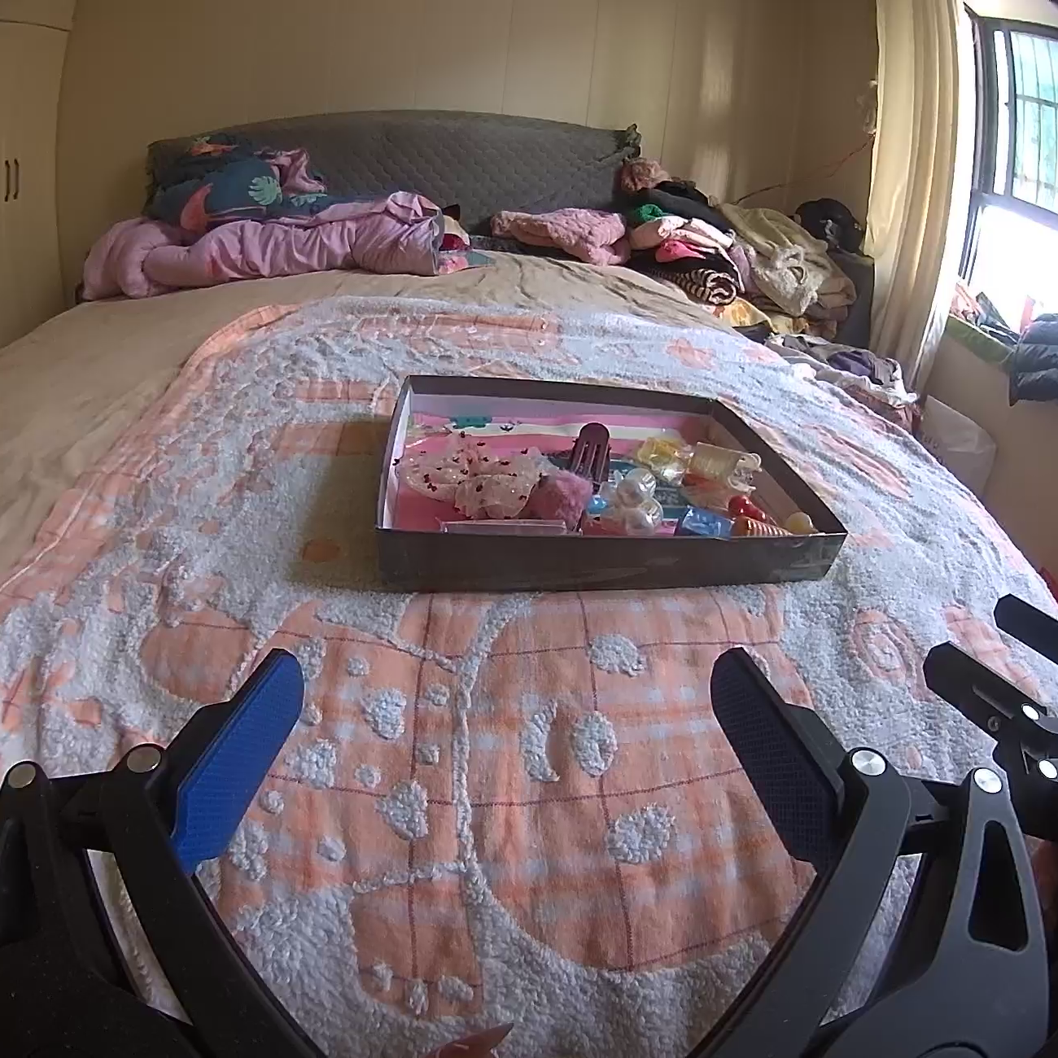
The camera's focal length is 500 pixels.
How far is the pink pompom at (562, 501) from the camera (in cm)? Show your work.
Physical span ~ 3.3 cm
Edge pixels: (532, 489), (584, 510)
Span in the image = sqrt((584 - 532)**2 + (510 - 489)**2) = 56 px
Distance = focal length * physical span / span in the image = 500 * 3.3 / 56 = 29.5 cm
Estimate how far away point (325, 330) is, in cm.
64.4
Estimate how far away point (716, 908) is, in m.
0.14
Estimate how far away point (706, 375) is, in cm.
65.0
